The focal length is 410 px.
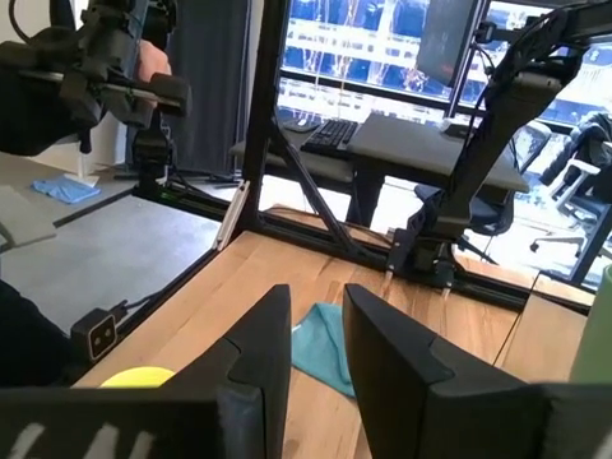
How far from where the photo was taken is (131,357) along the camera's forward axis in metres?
0.510

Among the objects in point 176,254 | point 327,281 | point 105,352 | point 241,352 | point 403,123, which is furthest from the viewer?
point 176,254

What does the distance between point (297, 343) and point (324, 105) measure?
3.503m

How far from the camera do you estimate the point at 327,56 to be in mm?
3654

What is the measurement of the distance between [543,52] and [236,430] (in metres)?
0.607

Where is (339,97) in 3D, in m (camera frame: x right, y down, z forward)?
(0.301, -1.193, 3.772)

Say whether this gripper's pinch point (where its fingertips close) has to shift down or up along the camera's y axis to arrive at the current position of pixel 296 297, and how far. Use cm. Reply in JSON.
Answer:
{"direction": "down", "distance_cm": 9.5}

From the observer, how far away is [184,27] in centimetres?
296.2

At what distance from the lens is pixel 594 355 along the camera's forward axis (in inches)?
12.84

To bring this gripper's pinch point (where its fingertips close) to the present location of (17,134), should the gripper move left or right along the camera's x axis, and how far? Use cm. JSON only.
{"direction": "left", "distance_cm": 38.7}

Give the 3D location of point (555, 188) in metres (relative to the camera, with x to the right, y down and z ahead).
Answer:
(1.960, -0.327, 3.358)

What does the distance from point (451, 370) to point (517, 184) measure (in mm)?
1110

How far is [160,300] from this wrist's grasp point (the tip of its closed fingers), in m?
0.566

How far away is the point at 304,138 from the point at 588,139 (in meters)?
2.693

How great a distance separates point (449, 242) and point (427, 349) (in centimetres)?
78.1

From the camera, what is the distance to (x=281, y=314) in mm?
85

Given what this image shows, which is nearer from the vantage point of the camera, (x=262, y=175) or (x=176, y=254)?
(x=262, y=175)

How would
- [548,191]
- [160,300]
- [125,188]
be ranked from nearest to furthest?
[160,300], [125,188], [548,191]

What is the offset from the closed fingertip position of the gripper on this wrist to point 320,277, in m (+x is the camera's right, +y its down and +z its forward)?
(0.022, 0.069, 0.658)

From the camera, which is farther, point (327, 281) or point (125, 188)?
point (125, 188)

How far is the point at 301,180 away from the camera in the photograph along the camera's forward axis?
0.821 metres

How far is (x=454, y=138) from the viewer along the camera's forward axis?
1.425 m

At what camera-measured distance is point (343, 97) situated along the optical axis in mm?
3767

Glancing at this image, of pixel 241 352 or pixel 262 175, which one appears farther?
pixel 262 175

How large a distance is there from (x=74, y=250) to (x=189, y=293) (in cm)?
184.4

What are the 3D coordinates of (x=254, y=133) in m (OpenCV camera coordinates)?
(-0.100, -0.185, 0.792)

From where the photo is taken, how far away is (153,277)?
207.9 centimetres
